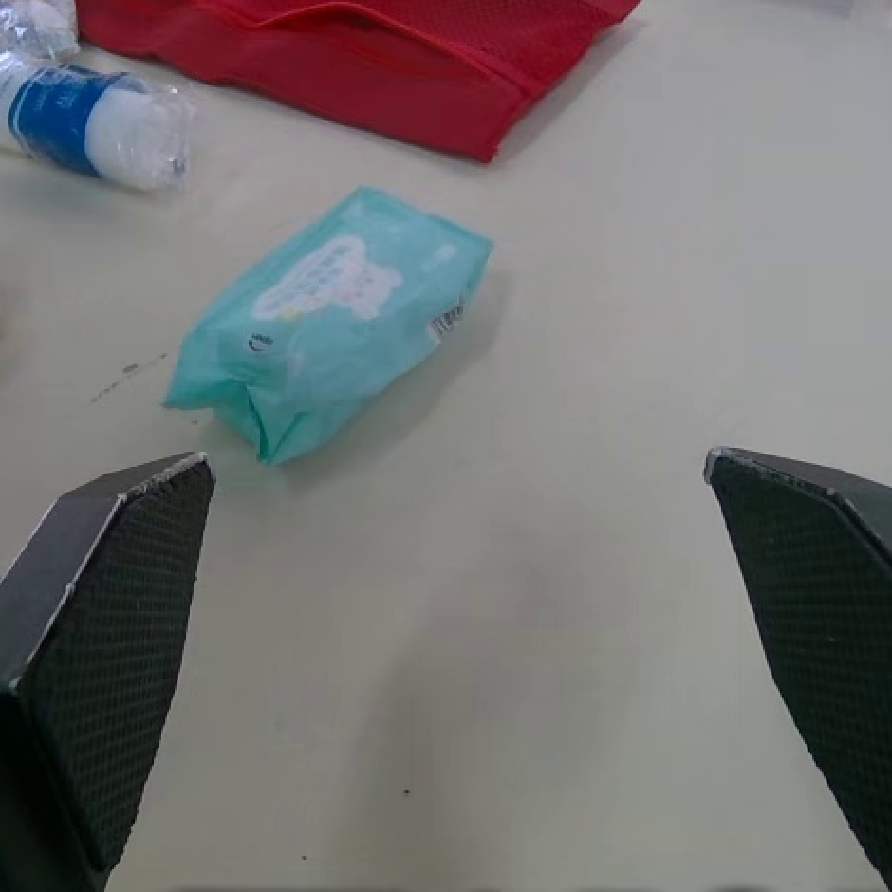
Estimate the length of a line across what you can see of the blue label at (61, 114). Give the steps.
Actual size ≈ 3.3 cm
Opposite edges: (50, 159), (74, 67)
Size in pixels = √((74 - 50)² + (159 - 67)²) = 95 px
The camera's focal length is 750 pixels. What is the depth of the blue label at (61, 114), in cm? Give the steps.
Depth = focal length · actual size / size in pixels = 750 · 3.3 / 95 = 26.1 cm
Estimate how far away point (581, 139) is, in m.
0.301
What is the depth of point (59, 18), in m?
0.333
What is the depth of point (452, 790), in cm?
12.6
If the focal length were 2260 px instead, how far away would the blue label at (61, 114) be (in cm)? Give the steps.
Depth = focal length · actual size / size in pixels = 2260 · 3.3 / 95 = 78.5 cm
